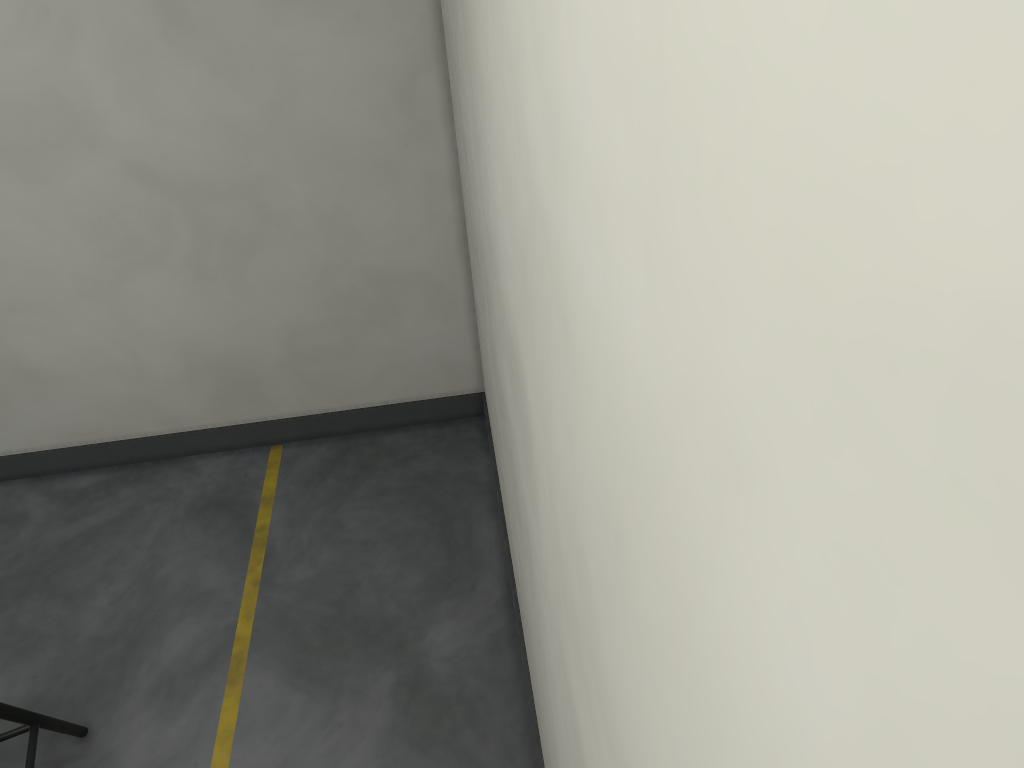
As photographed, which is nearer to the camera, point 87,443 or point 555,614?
point 555,614

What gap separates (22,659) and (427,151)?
196.3cm

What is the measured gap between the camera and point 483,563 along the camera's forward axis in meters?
2.230

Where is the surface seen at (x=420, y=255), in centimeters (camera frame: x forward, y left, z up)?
(227.0, 30.4, 42.7)

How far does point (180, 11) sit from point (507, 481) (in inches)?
56.88

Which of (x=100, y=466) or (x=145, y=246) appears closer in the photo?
(x=145, y=246)

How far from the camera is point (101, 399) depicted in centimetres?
247.2

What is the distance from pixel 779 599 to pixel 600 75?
0.181 meters

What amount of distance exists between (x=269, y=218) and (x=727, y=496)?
2.177m

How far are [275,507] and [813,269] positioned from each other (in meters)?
2.558

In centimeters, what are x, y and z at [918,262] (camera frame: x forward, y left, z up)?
(8.8, -5.3, 1.6)

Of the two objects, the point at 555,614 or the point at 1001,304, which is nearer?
the point at 1001,304

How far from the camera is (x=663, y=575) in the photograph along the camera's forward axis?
243 mm

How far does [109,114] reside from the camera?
6.124 ft

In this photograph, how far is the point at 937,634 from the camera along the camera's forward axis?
0.094 m

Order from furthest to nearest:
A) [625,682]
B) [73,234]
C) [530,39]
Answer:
1. [73,234]
2. [530,39]
3. [625,682]

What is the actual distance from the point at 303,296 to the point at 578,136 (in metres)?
2.159

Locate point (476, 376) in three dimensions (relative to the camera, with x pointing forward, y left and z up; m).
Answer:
(2.637, 0.137, 0.029)

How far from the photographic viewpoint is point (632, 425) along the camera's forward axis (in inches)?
10.24

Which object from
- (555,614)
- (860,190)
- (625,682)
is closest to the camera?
(860,190)

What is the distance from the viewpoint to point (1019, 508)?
0.253 feet

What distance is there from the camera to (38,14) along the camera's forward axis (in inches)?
66.86

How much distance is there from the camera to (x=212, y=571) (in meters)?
2.269
